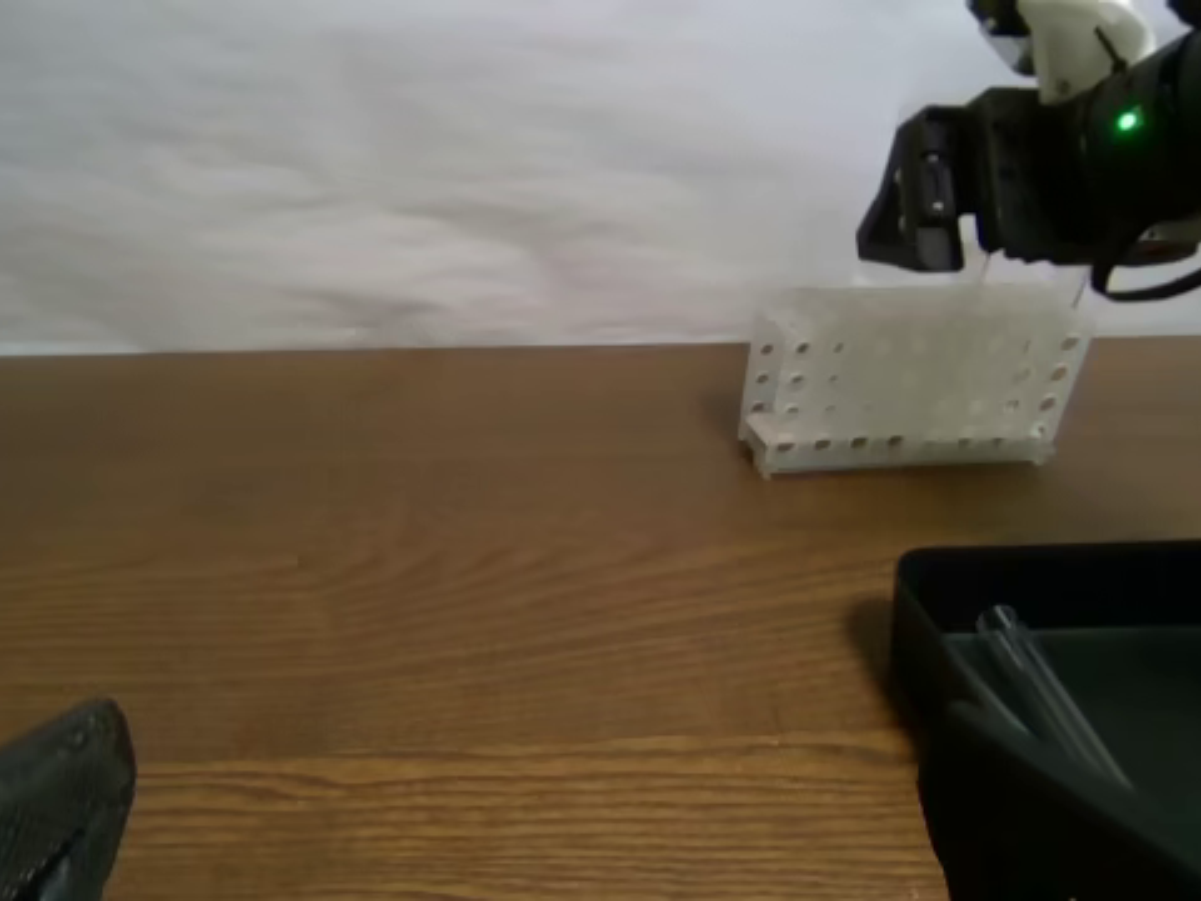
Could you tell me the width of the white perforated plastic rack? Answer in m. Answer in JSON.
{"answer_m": 0.103}
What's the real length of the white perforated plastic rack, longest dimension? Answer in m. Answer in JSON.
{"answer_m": 0.181}
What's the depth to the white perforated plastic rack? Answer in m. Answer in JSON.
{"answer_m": 0.446}
